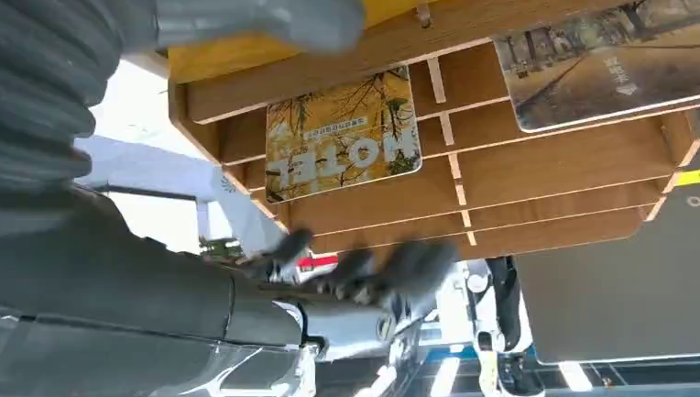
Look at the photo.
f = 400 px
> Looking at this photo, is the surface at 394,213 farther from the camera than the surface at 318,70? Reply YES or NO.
YES
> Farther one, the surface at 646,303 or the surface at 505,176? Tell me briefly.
The surface at 646,303 is more distant.
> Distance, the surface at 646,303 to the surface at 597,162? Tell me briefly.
7.3 inches
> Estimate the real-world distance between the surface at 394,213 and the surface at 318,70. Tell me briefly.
Somewhere around 4.0 inches.
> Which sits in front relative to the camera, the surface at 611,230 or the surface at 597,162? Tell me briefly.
It's the surface at 597,162.
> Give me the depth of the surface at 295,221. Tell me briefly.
9.2 inches.
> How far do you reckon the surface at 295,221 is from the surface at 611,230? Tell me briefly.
Just about 7.2 inches.
